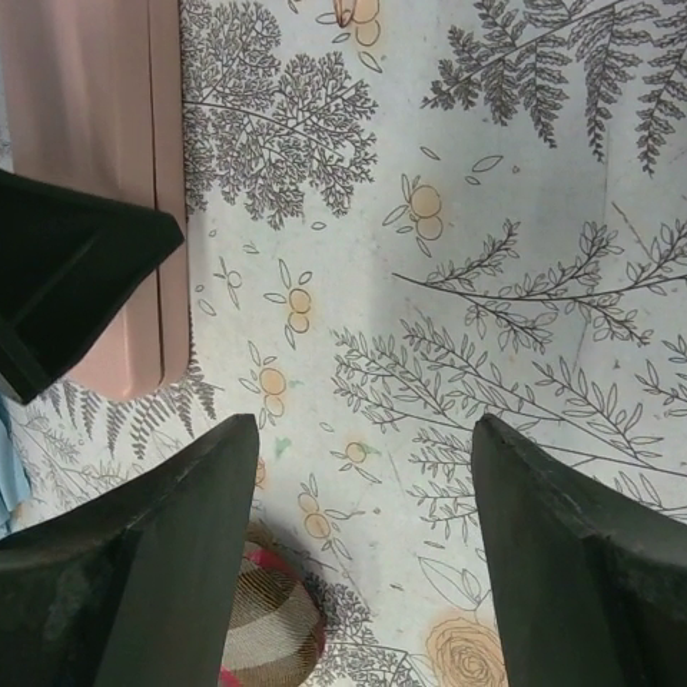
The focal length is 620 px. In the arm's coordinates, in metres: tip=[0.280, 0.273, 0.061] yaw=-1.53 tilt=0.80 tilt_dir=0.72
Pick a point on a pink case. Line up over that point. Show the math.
Pink case: pixel (92, 56)
Going straight down, the gripper lands at: (460, 366)
Gap right in the picture ≈ -0.122 m
Gap up in the picture ≈ 0.097 m
Picture right, in the arm's axes = (cos(yaw), sin(yaw)) = (cos(-1.53), sin(-1.53)) = (0.041, -0.999)
Picture up, in the arm's axes = (-sin(yaw), cos(yaw)) = (0.999, 0.041)
Move = gap right × picture right + gap up × picture up = -0.122 × (0.041, -0.999) + 0.097 × (0.999, 0.041) = (0.092, 0.126) m
Target = tip + move = (0.280, 0.273) + (0.092, 0.126) = (0.372, 0.399) m
Length of the move = √(0.092² + 0.126²) = 0.156 m
Lined up to begin with (within 0.02 m)? 0.156 ≥ 0.02, so no
